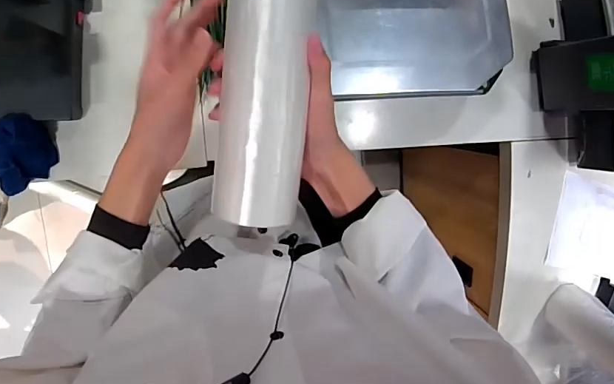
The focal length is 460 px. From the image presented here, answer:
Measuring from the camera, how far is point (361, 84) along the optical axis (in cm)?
64.9

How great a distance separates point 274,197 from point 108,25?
517 mm

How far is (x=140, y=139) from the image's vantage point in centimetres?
37.9

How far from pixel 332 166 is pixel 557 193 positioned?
27.52 inches

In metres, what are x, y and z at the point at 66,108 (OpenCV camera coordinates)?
(-0.390, -0.139, 0.661)

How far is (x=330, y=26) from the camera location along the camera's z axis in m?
0.620

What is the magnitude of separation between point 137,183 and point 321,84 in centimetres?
19.0

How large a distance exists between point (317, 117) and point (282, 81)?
0.051m

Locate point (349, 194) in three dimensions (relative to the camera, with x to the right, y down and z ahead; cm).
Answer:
(4.3, 0.2, 45.2)

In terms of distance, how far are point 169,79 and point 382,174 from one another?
4.570 ft

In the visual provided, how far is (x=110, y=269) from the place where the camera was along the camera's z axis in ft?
1.251

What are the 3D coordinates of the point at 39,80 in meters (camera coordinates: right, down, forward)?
(-0.414, -0.179, 0.609)

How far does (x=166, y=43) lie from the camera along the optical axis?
394mm

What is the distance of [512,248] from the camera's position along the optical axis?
88.7 cm

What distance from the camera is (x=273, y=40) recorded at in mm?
364

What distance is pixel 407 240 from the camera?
1.492 ft

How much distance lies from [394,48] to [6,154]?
0.661 meters

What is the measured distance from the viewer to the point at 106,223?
396 mm
